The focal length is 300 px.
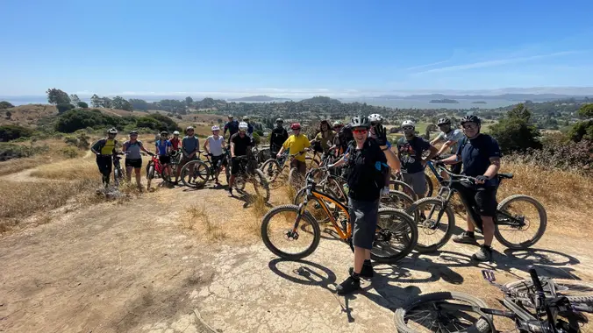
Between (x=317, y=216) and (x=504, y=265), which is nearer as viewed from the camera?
(x=504, y=265)

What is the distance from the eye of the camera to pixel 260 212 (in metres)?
6.25

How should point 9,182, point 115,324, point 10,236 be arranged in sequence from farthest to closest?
point 9,182, point 10,236, point 115,324

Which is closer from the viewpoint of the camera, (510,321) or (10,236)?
(510,321)

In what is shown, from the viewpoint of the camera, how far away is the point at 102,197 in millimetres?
7641

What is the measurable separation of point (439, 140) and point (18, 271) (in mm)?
7893

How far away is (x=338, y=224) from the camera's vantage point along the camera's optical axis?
4582 mm

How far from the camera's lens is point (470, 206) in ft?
14.5

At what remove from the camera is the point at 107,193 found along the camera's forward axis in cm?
777

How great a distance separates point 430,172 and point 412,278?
5.90 metres

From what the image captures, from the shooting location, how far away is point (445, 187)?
473 centimetres

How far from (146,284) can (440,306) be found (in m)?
3.53

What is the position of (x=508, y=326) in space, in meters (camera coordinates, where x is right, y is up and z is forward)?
(2.07, -1.56, 2.96)

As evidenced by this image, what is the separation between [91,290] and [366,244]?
3.49 meters

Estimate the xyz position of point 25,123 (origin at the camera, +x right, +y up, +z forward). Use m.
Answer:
(-65.22, 10.25, 73.06)

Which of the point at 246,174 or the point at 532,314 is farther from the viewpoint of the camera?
the point at 246,174

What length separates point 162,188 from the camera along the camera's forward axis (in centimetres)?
931

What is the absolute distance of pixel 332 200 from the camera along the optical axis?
14.0 ft

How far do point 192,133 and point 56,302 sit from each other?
6.68m

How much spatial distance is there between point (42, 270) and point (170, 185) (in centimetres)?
541

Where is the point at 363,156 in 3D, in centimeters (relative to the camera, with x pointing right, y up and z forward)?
(75, 11, 338)

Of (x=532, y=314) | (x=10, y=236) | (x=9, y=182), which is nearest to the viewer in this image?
(x=532, y=314)

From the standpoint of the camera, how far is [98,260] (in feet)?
15.0
